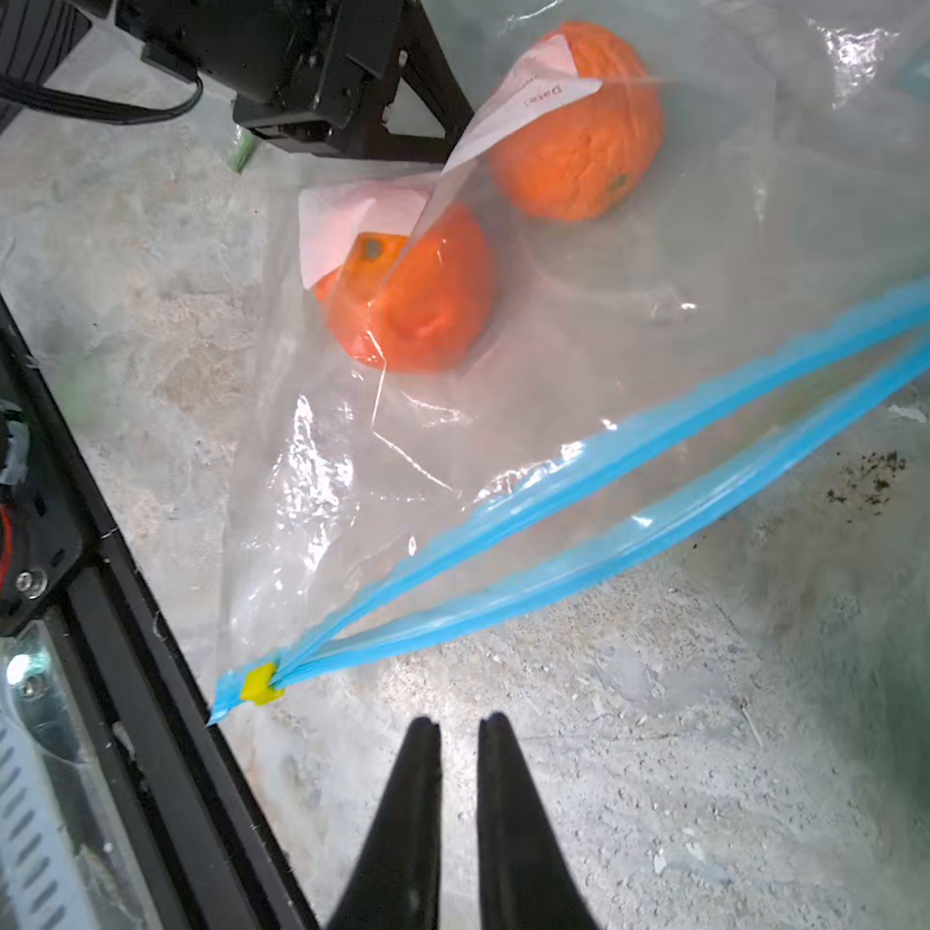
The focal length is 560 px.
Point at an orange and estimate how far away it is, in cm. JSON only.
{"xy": [405, 308], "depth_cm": 21.2}
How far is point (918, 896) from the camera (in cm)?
16.8
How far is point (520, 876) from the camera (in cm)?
6.2
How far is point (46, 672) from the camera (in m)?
0.293
